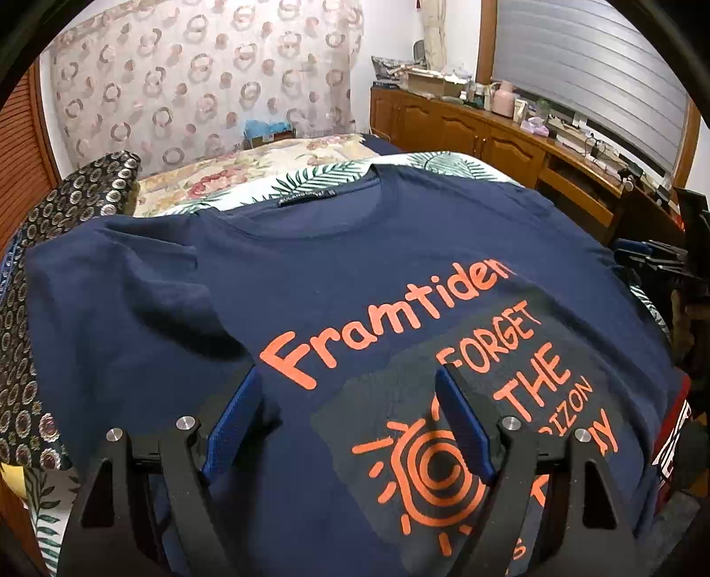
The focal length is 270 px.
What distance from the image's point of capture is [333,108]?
1.756 metres

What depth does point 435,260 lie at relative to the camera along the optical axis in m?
0.212

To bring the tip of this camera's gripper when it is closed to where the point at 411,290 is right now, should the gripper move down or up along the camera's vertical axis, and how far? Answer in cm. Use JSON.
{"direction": "up", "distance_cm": 4.1}

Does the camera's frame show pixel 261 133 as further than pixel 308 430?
Yes

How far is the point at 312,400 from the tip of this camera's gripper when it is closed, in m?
0.027

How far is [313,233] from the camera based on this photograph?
9.05 inches

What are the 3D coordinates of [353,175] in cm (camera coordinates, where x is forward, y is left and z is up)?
(31.4, -0.5, 15.2)

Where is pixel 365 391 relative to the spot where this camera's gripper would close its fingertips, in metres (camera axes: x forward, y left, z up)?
(0.011, -0.009, -0.014)

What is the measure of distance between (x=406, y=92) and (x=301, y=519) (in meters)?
2.155

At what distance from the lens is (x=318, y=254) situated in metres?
0.212

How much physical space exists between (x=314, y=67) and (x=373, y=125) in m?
0.747

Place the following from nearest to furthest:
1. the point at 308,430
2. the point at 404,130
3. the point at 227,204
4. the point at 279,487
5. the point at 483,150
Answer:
1. the point at 279,487
2. the point at 308,430
3. the point at 227,204
4. the point at 483,150
5. the point at 404,130

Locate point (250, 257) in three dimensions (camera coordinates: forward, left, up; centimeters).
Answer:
(20.6, 7.7, 3.3)

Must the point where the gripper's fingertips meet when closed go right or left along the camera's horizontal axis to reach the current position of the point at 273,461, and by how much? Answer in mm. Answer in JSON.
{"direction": "left", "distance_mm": 36}

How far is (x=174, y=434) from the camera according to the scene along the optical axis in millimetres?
63

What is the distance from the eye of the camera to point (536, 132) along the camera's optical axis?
98.3 centimetres

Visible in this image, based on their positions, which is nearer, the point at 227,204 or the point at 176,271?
the point at 176,271

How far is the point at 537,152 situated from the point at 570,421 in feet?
4.512

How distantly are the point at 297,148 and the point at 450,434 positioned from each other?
1.339m

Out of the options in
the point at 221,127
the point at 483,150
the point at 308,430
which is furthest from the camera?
the point at 221,127

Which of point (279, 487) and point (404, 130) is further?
point (404, 130)

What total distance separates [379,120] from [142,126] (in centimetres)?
183.4

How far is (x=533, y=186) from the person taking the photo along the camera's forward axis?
41.51 inches

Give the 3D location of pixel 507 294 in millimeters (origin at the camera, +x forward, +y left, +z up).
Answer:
(189, -124, 4)

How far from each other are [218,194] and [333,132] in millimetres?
2008

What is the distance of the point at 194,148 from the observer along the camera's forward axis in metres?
1.500

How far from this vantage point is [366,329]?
0.169 metres
